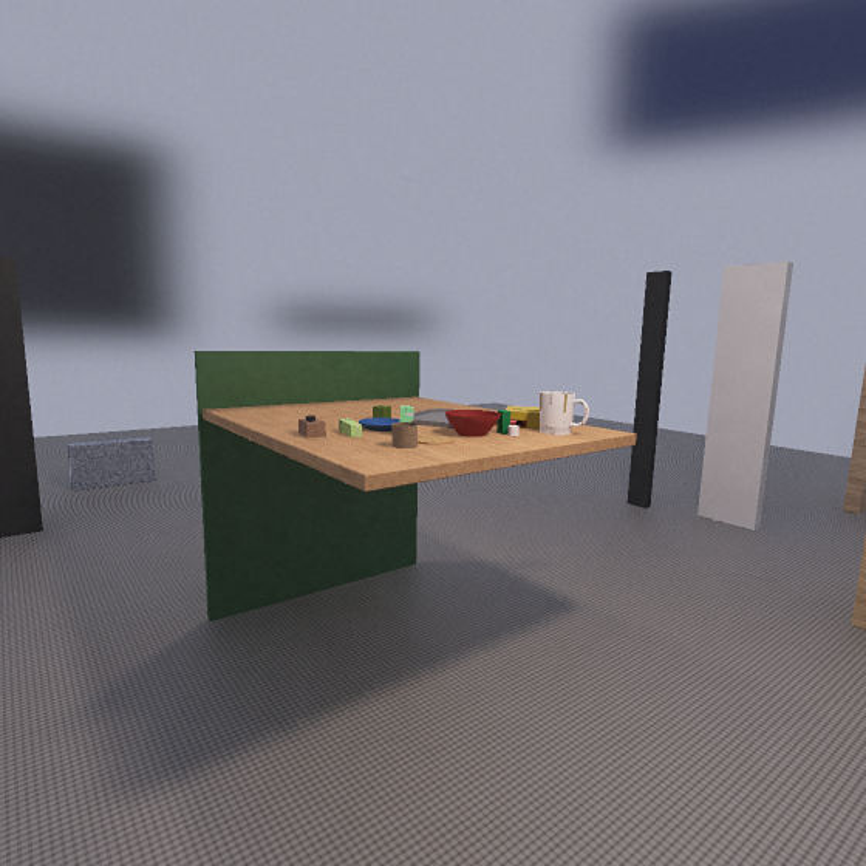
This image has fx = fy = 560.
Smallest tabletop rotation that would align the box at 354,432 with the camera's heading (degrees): 26
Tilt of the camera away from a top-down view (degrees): 80
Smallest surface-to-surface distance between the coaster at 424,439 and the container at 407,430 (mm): 19
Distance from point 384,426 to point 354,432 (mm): 89
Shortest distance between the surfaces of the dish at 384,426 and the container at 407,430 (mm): 139
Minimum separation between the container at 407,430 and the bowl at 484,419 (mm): 130
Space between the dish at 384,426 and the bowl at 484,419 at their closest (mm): 105
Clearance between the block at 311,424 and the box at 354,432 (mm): 51
